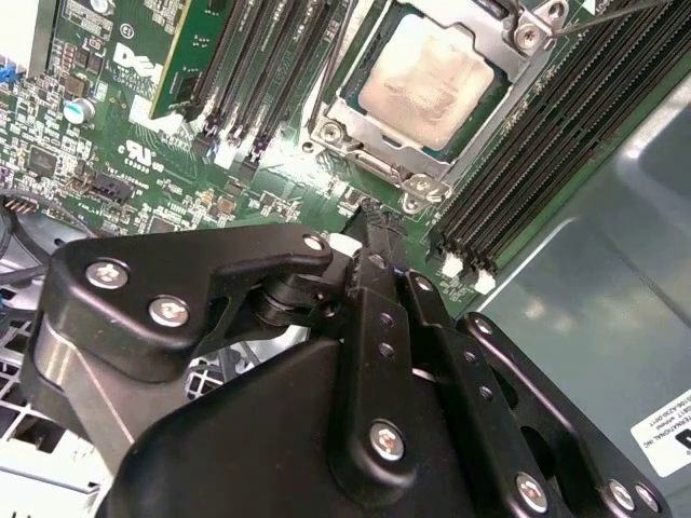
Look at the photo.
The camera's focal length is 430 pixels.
Find the distance between the pale cpu @ column 432, row 76 and the silvery cpu cover @ column 375, row 159.
40 millimeters
I want to know how far the pale cpu @ column 432, row 76 is from the camera.
165 millimeters
Where along the depth axis is the silvery cpu cover @ column 375, row 159, counting from the camera?
186 millimeters
